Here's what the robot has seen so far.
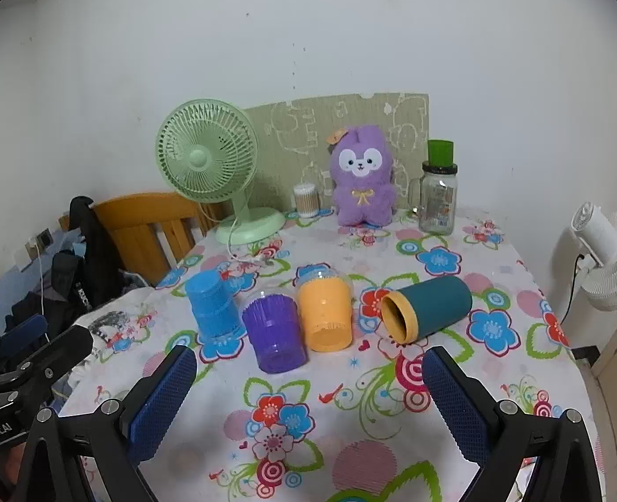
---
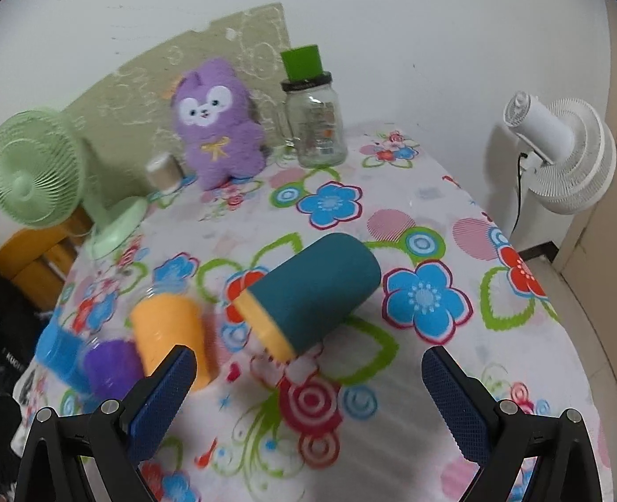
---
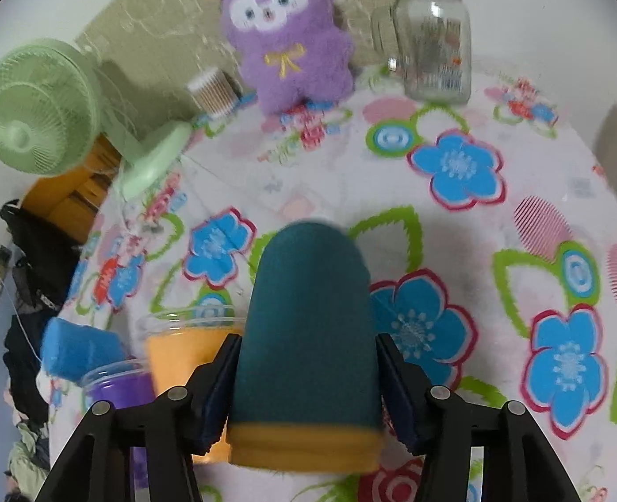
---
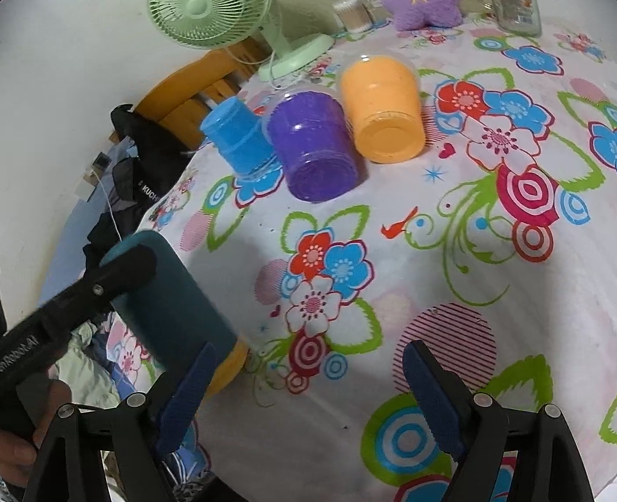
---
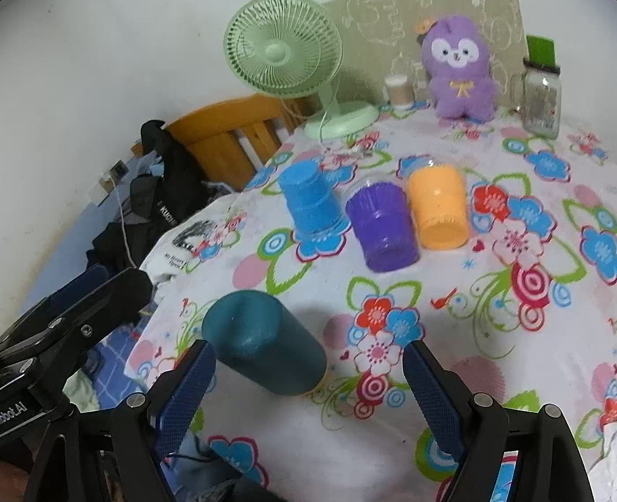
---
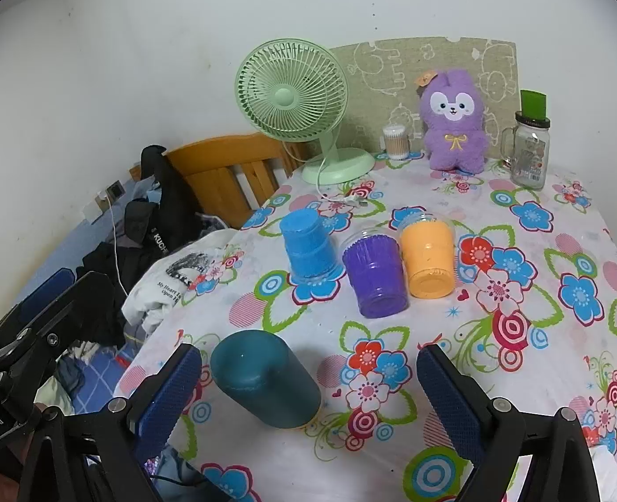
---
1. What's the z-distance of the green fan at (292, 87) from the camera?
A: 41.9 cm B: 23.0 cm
A
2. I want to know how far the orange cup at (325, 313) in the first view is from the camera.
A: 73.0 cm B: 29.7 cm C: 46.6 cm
B
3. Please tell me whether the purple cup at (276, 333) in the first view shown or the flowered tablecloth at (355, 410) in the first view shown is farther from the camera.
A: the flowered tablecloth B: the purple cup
B
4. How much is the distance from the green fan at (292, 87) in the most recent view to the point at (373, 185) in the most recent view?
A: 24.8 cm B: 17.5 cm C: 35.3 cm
A
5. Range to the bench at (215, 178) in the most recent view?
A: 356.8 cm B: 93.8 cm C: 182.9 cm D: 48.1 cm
B
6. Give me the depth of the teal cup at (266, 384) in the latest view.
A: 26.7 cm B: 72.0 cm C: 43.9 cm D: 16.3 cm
D
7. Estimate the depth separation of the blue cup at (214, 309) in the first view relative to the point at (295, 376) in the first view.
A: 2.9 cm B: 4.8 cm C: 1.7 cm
B
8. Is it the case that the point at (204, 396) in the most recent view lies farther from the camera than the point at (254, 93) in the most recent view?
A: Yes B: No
B
